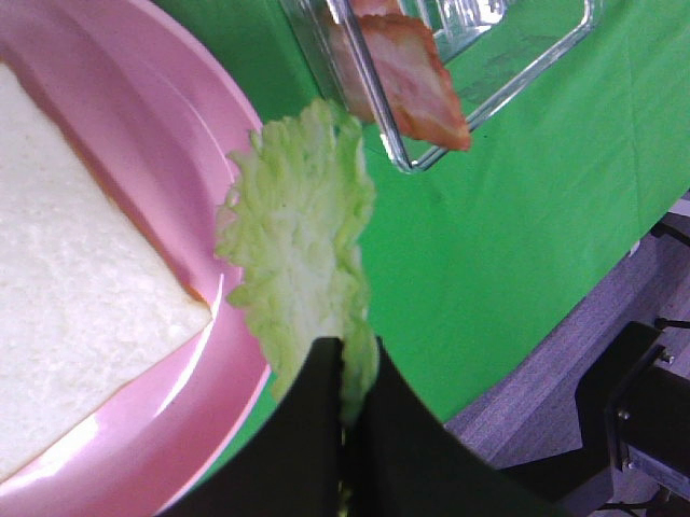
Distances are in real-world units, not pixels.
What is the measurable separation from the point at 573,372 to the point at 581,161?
5.980 feet

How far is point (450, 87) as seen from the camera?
146mm

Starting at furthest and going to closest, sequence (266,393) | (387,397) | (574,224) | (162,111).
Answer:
(574,224)
(266,393)
(162,111)
(387,397)

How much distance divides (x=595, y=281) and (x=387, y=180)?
24.3 cm

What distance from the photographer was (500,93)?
0.747 feet

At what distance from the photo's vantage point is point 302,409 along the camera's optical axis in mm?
86

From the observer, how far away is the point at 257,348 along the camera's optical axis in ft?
0.705

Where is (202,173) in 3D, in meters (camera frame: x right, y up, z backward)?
(-0.052, 0.023, -0.197)

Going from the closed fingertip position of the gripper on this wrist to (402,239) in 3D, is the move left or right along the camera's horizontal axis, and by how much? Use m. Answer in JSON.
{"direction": "right", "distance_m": 0.032}

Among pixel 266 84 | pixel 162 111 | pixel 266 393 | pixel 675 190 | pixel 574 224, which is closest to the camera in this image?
pixel 162 111

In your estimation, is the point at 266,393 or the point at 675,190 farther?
the point at 675,190

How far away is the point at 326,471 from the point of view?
6.9cm

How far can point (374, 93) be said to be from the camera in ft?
0.613

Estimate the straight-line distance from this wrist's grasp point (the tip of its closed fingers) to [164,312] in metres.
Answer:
0.089

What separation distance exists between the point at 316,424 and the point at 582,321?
2.021 meters

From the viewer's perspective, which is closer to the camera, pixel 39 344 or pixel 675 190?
pixel 39 344

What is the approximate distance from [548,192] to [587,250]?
0.080 m

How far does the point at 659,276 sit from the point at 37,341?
2.391 metres

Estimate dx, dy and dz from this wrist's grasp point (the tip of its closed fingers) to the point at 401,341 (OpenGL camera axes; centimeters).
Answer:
(3.4, -3.0, -18.5)

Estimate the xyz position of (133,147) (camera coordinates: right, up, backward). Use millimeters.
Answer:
(-72, 30, -183)

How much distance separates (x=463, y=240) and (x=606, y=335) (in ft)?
6.498

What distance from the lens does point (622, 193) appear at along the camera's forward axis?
40.6 cm

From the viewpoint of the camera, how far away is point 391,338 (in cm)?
30.1

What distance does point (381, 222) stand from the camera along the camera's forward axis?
27.1 cm

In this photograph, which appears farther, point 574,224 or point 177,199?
point 574,224

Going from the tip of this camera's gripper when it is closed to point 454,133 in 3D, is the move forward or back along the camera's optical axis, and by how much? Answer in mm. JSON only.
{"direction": "forward", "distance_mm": 34}

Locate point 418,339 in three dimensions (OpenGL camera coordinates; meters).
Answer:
(0.045, -0.062, -0.315)
